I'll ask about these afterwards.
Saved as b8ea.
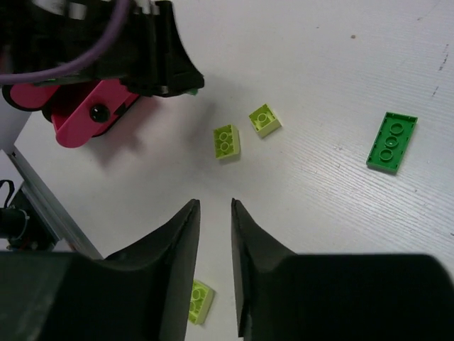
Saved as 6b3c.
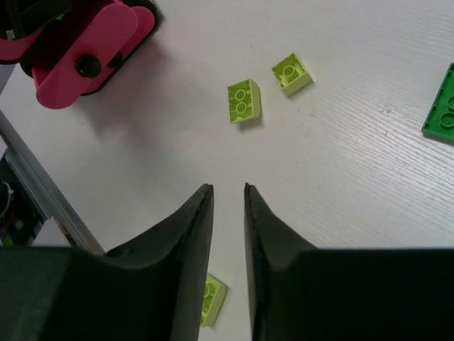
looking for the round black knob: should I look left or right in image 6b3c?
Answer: left
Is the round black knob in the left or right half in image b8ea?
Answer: left
